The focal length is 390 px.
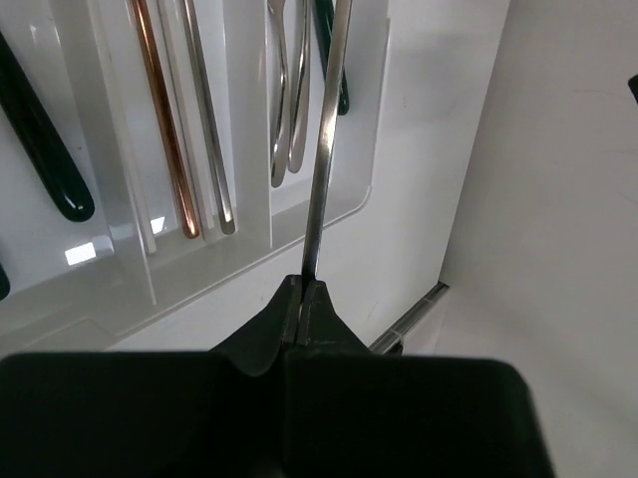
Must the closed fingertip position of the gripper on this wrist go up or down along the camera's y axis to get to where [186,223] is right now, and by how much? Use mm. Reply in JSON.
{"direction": "up", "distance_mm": 28}

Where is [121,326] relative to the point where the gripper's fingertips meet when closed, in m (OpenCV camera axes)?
(-0.088, 0.023, 0.035)

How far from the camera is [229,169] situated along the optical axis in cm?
23.7

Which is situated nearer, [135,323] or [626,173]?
[135,323]

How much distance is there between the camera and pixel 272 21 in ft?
0.72

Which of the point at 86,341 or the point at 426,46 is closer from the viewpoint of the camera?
the point at 86,341

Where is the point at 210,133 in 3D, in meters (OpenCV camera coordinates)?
(-0.059, -0.060, 0.214)

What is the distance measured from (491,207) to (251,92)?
0.56 metres

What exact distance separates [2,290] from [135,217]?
5.8cm

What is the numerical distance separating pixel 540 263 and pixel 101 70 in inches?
26.45

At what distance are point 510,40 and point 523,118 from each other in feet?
0.36

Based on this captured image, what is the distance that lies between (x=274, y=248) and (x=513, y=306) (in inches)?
23.52

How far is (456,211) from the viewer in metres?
0.70

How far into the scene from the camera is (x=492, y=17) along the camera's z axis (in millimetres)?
470

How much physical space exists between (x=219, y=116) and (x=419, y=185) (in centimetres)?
32.1

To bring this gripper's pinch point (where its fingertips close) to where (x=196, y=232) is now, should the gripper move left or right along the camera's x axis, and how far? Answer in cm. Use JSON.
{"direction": "left", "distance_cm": 6.5}

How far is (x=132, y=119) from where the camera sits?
0.596 ft

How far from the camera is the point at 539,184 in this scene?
59.9cm

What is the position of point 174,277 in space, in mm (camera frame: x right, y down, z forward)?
(-79, 19, 216)

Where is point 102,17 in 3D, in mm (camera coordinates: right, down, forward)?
(-88, -92, 158)

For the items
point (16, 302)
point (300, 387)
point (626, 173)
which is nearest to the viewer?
point (300, 387)

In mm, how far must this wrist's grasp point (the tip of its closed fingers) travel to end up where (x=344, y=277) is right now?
273

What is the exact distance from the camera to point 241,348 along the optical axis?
8.1 cm

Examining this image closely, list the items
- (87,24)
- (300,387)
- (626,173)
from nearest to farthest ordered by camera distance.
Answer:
(300,387) < (87,24) < (626,173)

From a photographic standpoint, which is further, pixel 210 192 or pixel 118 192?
pixel 210 192

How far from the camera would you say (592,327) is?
0.62 meters

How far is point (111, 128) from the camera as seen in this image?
16.2 centimetres
